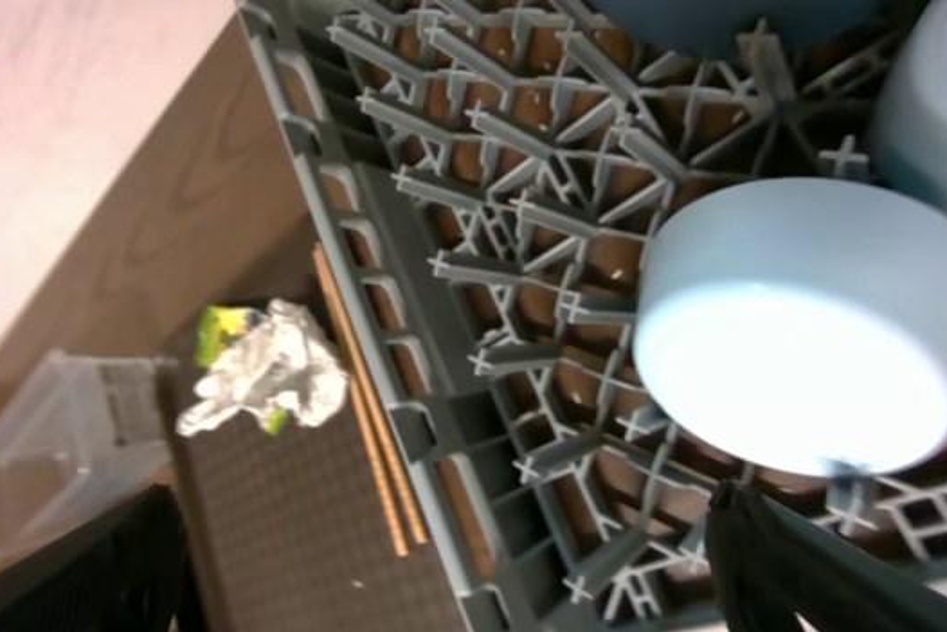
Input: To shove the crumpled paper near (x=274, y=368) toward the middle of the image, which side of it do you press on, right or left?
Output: left
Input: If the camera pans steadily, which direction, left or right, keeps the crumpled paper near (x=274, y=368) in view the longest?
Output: left
